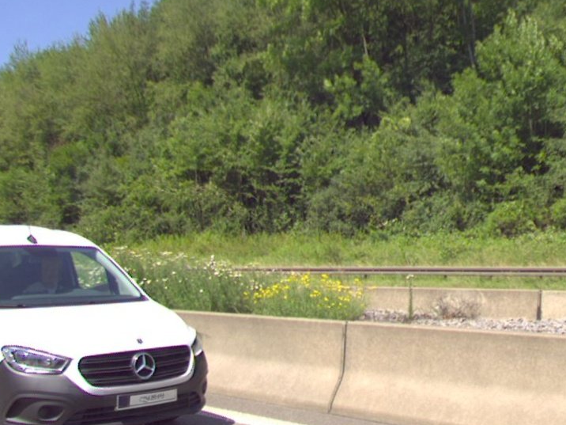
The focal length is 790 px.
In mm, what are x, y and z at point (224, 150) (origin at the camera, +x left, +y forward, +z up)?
(3691, 51862, 3866)

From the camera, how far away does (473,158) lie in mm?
40452

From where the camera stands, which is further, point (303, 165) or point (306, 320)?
point (303, 165)

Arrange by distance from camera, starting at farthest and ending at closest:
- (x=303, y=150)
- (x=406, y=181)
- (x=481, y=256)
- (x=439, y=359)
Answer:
1. (x=303, y=150)
2. (x=406, y=181)
3. (x=481, y=256)
4. (x=439, y=359)

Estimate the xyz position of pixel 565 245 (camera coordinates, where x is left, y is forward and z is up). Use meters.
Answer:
(-11.32, 30.68, -1.27)

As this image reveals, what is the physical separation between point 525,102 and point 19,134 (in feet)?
186

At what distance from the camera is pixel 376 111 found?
2002 inches

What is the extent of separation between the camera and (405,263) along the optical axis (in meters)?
34.5

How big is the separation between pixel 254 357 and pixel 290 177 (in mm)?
40679

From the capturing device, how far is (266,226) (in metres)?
49.7

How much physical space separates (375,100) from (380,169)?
993 centimetres

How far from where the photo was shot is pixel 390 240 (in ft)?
130

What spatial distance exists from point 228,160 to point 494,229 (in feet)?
63.5

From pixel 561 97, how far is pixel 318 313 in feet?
107

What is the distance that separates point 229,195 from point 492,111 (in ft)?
61.6

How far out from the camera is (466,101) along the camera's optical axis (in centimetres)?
3841

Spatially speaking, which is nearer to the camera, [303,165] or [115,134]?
[303,165]

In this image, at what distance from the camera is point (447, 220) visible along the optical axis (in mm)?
37936

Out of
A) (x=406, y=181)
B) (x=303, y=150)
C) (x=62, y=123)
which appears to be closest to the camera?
(x=406, y=181)

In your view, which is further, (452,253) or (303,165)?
(303,165)

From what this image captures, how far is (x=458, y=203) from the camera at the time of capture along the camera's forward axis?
39.1m

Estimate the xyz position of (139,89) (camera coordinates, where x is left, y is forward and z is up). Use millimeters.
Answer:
(12068, 69198, 10138)

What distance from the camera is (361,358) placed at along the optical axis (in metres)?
7.13
